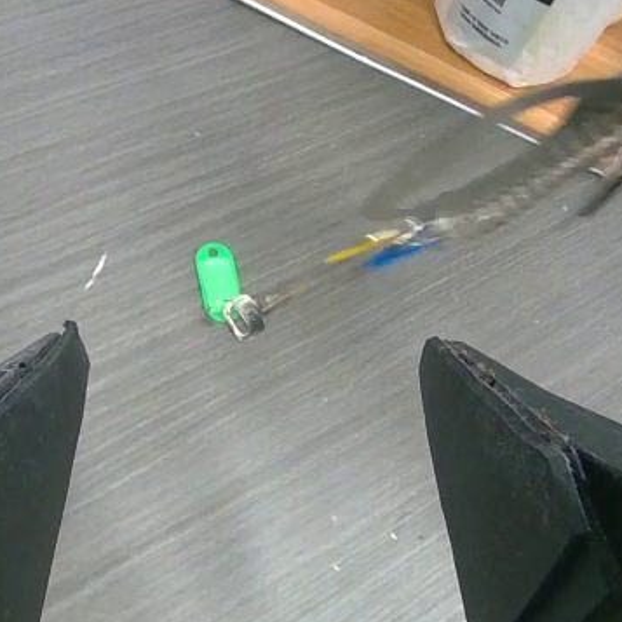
Which lateral direction should the green key be displaced in so that it is horizontally centred in the frame, the camera remaining stationary?

Right

Is the green key over 1 cm across? (Y/N)

Y

